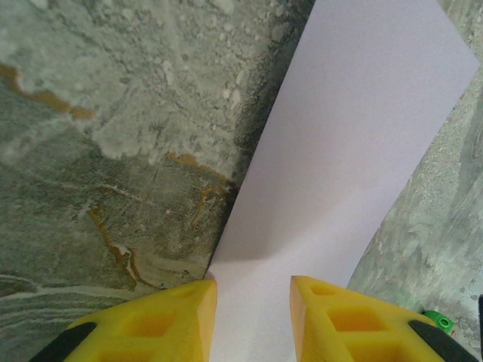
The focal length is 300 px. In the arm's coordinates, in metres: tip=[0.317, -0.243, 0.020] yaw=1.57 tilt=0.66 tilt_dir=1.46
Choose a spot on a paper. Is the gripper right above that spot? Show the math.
Paper: pixel (381, 69)
Spot straight below the gripper: (236, 279)
Gap right in the image ≈ 0.059 m
Gap up in the image ≈ 0.060 m
Image right, in the arm's axes = (cos(yaw), sin(yaw)) = (cos(1.57), sin(1.57)) = (0.001, 1.000)
Image up, in the arm's axes = (-sin(yaw), cos(yaw)) = (-1.000, 0.001)
Move = gap right · image right + gap up · image up = 0.059 · (0.001, 1.000) + 0.060 · (-1.000, 0.001) = (-0.060, 0.059) m
Target = tip + move = (0.317, -0.243) + (-0.060, 0.059) = (0.257, -0.184) m
Distance to move = √((-0.060)² + 0.059²) = 0.084 m
Lined up (within 0.02 m)? 0.084 ≥ 0.02, so no
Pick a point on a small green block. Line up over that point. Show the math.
Small green block: pixel (448, 324)
Spot straight below the gripper: (236, 279)
Gap right in the image ≈ 0.260 m
Gap up in the image ≈ -0.223 m
Image right, in the arm's axes = (cos(yaw), sin(yaw)) = (cos(1.57), sin(1.57)) = (0.001, 1.000)
Image up, in the arm's axes = (-sin(yaw), cos(yaw)) = (-1.000, 0.001)
Move = gap right · image right + gap up · image up = 0.260 · (0.001, 1.000) + (-0.223) · (-1.000, 0.001) = (0.223, 0.260) m
Target = tip + move = (0.317, -0.243) + (0.223, 0.260) = (0.540, 0.017) m
Distance to move = √(0.223² + 0.260²) = 0.343 m
Already lined up (within 0.02 m)? 0.343 ≥ 0.02, so no
